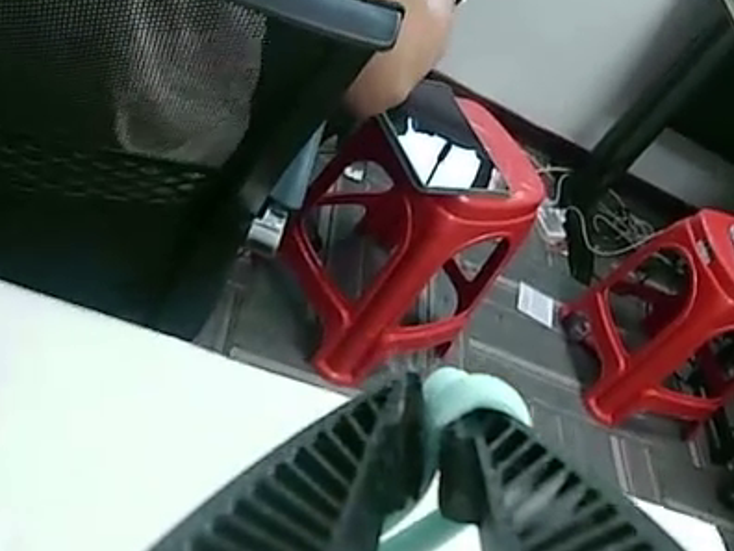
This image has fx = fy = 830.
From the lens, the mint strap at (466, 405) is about 0.13 m away.
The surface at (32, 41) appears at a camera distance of 0.54 m.
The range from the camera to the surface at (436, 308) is 1.81 m.
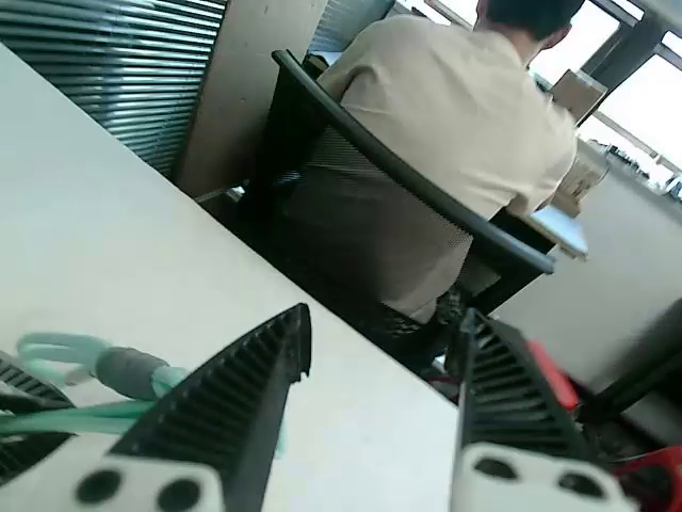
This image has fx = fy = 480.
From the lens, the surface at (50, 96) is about 0.63 m away.
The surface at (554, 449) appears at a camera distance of 0.09 m.
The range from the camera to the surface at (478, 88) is 0.75 m.
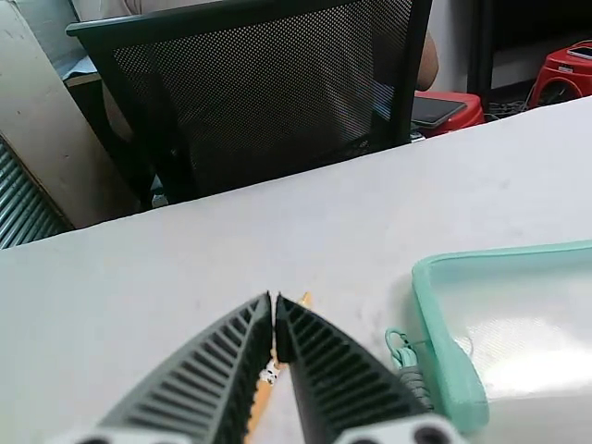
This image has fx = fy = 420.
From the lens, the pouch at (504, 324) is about 0.24 m away.
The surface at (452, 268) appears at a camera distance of 0.25 m.
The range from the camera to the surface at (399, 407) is 0.08 m.
